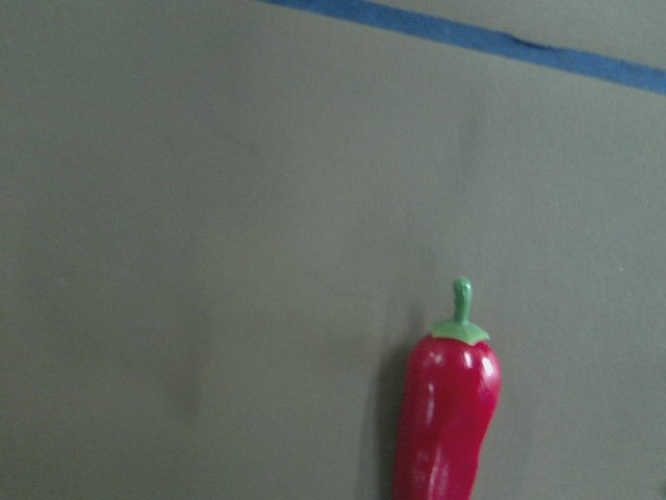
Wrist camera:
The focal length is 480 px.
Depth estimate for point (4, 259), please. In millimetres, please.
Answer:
Relative to the camera, point (4, 259) sits at a depth of 191 millimetres.
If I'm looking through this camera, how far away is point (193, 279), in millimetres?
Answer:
From where the picture was taken, point (193, 279) is about 192 millimetres away.
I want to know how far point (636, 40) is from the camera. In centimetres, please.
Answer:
Relative to the camera, point (636, 40) sits at a depth of 19.3 centimetres.
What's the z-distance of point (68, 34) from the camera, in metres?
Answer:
Seen from the camera, point (68, 34) lies at a depth of 0.193 metres.
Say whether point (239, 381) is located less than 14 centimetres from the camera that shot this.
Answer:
No.
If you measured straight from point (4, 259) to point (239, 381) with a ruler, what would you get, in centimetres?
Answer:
The actual distance between point (4, 259) and point (239, 381) is close to 10.5 centimetres.
